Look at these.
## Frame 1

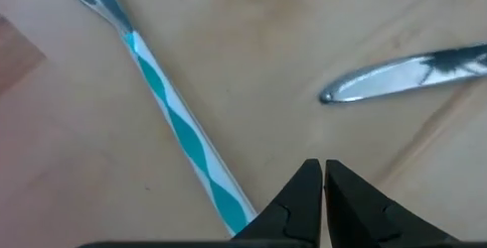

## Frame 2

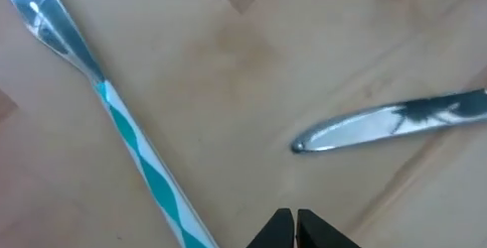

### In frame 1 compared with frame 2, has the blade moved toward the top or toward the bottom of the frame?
Toward the top

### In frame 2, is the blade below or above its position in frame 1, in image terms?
Below

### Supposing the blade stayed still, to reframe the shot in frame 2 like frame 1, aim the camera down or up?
Down

